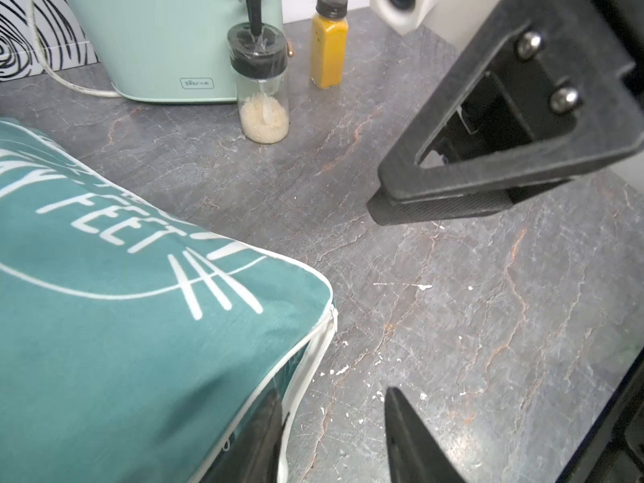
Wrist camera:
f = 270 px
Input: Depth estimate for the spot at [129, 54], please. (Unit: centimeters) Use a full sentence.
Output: In camera coordinates, the spot at [129, 54] has a depth of 31.8 centimeters.
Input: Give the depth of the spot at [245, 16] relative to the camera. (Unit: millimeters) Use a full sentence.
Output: Measured from the camera, the spot at [245, 16] is 295 millimeters away.
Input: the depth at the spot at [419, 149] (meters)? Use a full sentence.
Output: The z-distance from the camera to the spot at [419, 149] is 0.107 meters.
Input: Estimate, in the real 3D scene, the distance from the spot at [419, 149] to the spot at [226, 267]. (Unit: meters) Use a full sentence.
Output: The spot at [226, 267] lies at a distance from the spot at [419, 149] of about 0.104 meters.
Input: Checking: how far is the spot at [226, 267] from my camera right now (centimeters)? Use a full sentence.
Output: From where the picture was taken, the spot at [226, 267] is about 14.0 centimeters away.
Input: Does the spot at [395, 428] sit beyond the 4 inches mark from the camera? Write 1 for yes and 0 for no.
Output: 0
